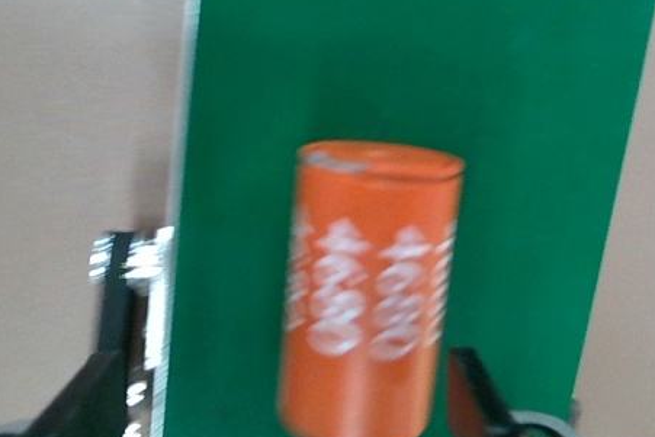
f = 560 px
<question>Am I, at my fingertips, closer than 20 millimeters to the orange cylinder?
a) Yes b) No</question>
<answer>b) No</answer>
